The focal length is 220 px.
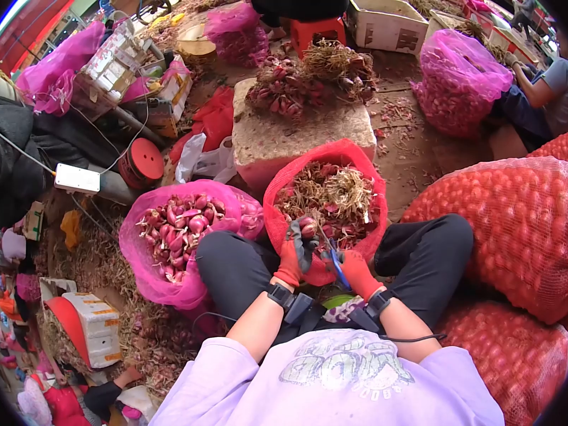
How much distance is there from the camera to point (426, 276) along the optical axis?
383 mm

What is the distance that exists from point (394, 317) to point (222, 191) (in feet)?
1.735

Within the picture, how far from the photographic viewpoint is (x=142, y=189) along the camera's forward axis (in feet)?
3.328

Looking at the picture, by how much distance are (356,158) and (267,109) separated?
0.314 metres

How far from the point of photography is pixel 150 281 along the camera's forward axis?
1.556 feet

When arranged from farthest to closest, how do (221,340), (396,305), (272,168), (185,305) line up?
(272,168), (185,305), (396,305), (221,340)

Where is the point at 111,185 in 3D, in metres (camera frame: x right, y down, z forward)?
(-0.849, -0.131, 0.817)

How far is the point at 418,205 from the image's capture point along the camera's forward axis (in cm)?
73.0

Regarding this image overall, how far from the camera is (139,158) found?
0.923 m

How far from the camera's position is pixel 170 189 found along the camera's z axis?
1.833 feet

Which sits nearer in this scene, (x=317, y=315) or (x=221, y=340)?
(x=221, y=340)

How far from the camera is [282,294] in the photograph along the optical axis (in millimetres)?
418

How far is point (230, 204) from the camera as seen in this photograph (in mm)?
552

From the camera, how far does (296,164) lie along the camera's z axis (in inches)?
21.06

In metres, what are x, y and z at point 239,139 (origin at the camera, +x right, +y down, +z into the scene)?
(-0.144, -0.242, 0.676)

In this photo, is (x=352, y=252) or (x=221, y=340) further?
(x=352, y=252)

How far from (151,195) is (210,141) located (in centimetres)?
55.0

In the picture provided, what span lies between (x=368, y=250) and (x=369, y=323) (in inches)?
8.40

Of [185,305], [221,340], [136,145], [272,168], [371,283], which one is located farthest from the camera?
[136,145]

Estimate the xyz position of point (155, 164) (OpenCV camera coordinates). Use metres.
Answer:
(-0.716, -0.268, 1.045)

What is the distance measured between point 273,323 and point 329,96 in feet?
2.211

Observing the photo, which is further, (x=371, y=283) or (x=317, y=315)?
(x=317, y=315)

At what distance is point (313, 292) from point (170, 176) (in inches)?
37.11
